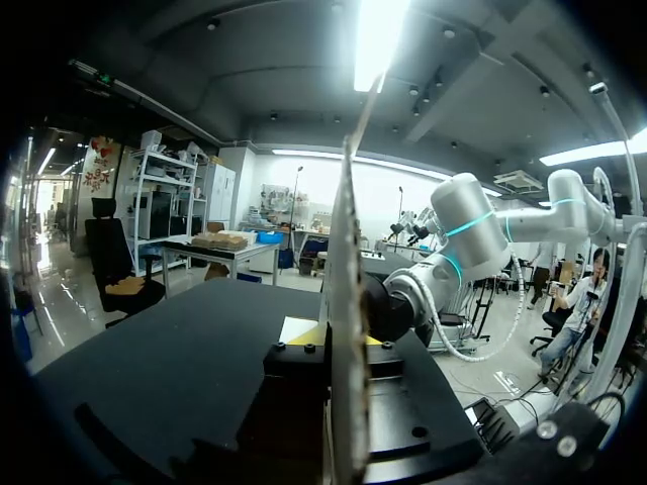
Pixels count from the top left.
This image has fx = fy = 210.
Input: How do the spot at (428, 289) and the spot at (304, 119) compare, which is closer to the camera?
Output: spot at (428, 289)
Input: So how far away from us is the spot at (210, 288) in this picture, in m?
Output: 0.63
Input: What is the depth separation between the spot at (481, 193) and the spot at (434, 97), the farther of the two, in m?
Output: 1.89
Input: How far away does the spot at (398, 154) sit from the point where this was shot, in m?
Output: 4.15
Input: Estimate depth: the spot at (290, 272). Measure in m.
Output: 3.87
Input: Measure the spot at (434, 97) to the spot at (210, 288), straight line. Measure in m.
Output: 3.35
